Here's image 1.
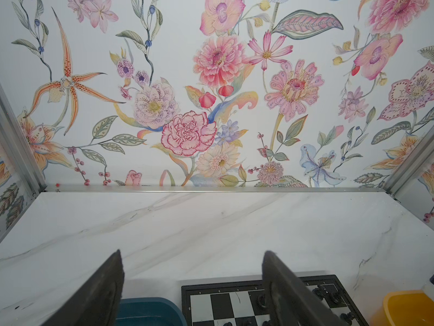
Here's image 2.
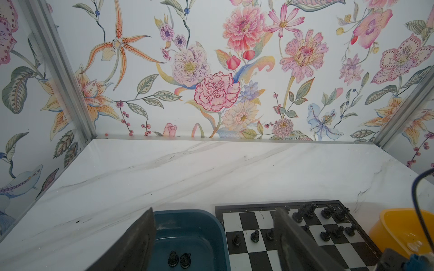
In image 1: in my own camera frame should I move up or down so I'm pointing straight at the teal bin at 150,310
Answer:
Camera frame says down.
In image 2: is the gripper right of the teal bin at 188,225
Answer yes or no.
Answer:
yes
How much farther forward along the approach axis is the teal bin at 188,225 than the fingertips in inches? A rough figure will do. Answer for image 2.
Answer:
About 5 inches.
